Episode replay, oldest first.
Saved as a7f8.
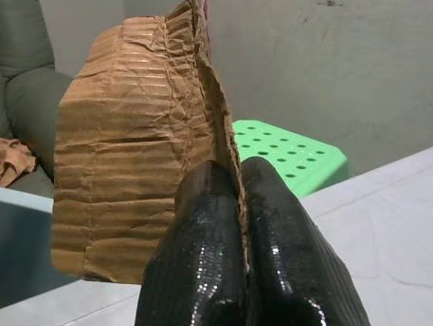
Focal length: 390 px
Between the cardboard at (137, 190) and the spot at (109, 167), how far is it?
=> I get 0.6 inches.
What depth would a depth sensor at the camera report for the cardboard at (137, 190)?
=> The camera is 5.2 inches from the cardboard at (137, 190).
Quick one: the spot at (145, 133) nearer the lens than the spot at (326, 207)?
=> yes
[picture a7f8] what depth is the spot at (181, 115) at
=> 5.4 inches from the camera.
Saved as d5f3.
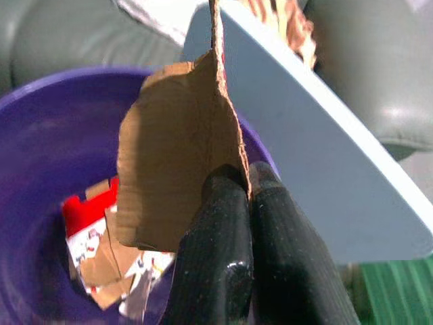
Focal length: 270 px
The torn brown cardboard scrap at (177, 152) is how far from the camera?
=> That's 5.6 inches.
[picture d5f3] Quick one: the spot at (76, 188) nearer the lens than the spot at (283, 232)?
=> no
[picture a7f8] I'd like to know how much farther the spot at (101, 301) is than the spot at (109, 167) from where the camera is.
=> Around 3.3 inches deeper.
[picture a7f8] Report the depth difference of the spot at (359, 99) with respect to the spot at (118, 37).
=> 25.6 inches farther.
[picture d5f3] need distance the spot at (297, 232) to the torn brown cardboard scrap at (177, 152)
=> ~3.6 inches
